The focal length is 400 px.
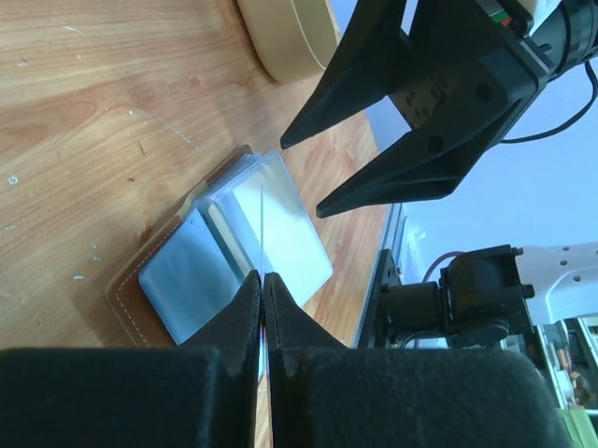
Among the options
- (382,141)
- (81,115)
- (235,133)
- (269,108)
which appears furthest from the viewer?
(382,141)

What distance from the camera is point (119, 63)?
0.18 m

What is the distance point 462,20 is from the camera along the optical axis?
18.0 centimetres

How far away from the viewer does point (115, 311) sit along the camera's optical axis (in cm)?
15.4

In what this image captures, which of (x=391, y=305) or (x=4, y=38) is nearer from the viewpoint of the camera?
(x=4, y=38)

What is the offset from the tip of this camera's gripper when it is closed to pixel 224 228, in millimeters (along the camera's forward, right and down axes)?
(61, -27, -18)

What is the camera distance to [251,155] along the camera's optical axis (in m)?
0.27

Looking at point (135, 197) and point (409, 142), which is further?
point (409, 142)

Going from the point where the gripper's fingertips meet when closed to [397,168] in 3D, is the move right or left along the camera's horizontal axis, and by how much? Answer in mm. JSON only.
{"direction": "right", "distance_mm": 62}

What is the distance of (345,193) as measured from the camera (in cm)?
22.7

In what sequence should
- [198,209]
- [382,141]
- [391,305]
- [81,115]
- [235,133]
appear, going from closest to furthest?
[81,115]
[198,209]
[235,133]
[391,305]
[382,141]

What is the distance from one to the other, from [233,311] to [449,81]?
16.7 cm

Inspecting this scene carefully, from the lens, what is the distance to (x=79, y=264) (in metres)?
0.14

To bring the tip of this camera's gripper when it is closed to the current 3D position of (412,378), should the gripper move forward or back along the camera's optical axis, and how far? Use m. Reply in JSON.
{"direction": "back", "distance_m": 0.116}

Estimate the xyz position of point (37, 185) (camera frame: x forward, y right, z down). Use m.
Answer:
(0.135, -0.092, -0.014)

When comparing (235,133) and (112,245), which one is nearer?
(112,245)

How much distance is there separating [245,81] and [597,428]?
4484 mm

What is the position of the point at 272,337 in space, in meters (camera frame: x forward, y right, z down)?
(0.085, -0.006, 0.024)

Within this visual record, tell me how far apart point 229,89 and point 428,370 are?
0.26 m

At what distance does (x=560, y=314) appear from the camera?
15.10 inches

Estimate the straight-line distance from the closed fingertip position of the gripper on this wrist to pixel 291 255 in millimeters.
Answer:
97

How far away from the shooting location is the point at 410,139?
0.659 feet

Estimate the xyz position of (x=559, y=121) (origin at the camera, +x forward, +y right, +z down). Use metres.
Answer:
(0.614, 0.378, -0.149)

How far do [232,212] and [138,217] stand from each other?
2.06 inches

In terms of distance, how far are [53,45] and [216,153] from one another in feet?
0.34

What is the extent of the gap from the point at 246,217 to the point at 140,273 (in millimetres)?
74

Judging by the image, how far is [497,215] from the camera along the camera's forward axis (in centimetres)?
71.4
